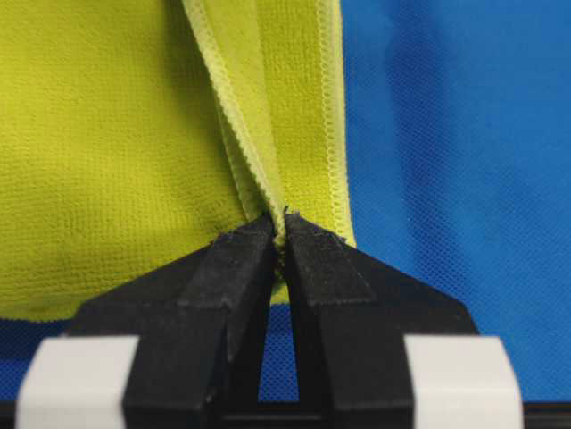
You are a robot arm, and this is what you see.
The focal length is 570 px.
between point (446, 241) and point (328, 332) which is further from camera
point (446, 241)

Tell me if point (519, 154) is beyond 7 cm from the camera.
yes

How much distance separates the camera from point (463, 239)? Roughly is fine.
about 17 cm

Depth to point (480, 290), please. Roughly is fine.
about 17 cm

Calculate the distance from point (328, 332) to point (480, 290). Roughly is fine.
about 11 cm

